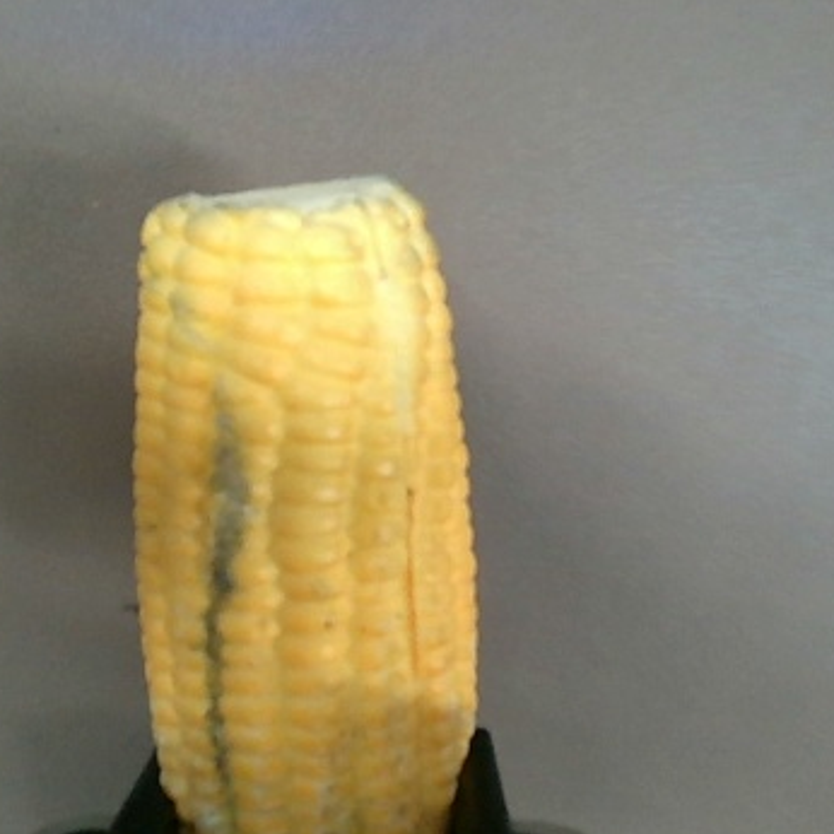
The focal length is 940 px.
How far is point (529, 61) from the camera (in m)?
0.153
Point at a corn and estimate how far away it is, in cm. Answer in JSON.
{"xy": [304, 536], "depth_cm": 11.7}
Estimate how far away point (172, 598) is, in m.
0.120
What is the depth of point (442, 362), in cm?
12.4
